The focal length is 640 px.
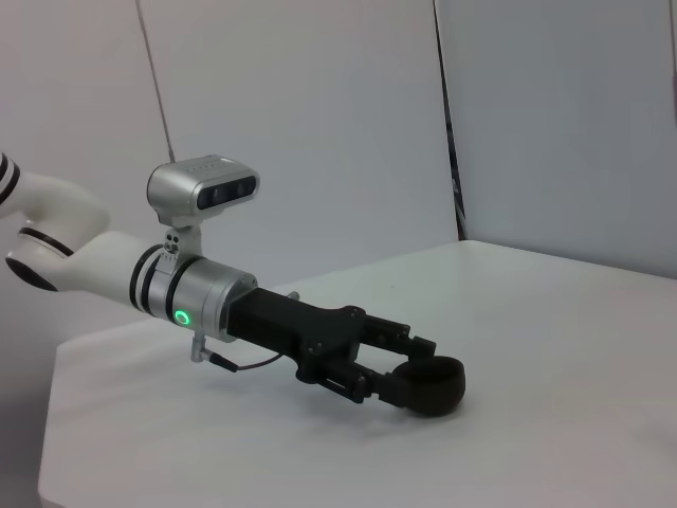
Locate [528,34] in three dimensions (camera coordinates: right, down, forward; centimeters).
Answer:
(21.3, -25.8, 75.4)

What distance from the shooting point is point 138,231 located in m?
0.817

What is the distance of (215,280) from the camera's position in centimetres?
49.7

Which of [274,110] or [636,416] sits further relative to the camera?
[274,110]

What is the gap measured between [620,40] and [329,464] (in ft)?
1.661

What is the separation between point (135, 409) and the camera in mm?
559

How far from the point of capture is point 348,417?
478 mm

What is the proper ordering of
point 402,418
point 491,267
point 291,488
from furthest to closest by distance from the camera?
point 491,267 > point 402,418 > point 291,488

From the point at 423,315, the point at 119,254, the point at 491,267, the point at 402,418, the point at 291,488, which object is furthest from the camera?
the point at 491,267

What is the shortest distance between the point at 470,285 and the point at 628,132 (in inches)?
9.41

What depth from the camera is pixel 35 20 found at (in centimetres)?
72.2

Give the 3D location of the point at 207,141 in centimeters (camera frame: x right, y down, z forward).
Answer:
(-17.7, -14.7, 82.4)

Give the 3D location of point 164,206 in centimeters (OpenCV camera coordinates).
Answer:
(-13.6, -3.6, 48.2)

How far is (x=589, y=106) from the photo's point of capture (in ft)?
2.318

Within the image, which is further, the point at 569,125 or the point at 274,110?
the point at 274,110

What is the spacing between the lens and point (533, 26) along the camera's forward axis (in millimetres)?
744

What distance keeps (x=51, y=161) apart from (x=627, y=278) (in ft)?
2.192

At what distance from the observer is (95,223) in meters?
0.551

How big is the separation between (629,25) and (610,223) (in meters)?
0.215

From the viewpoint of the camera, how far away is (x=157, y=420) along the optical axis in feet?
1.730

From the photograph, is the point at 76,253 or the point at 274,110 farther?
the point at 274,110

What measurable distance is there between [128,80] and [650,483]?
0.686m

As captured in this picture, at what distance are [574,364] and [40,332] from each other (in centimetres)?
62.2
